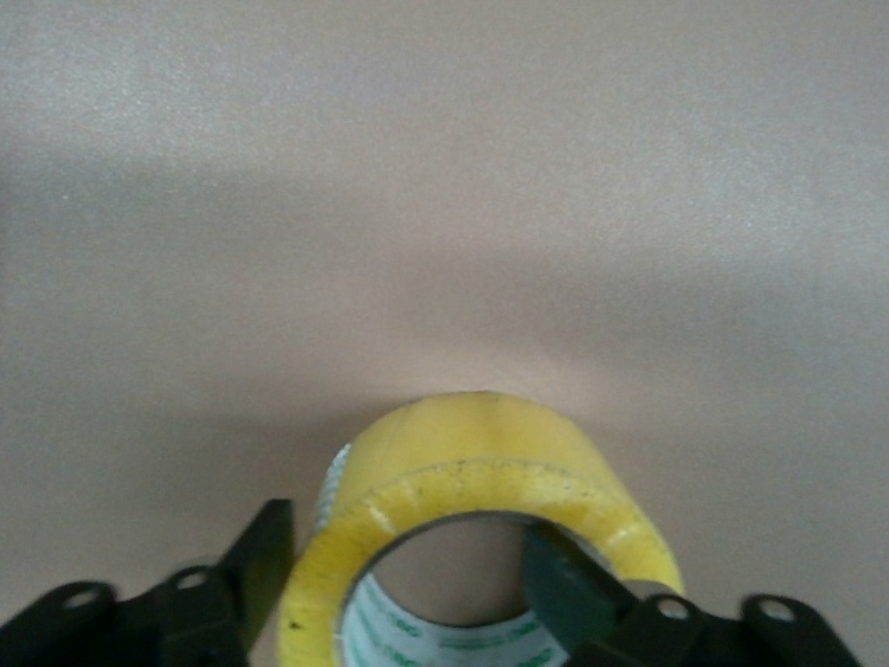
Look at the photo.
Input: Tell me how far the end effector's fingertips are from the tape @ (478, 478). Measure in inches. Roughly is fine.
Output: 2 inches
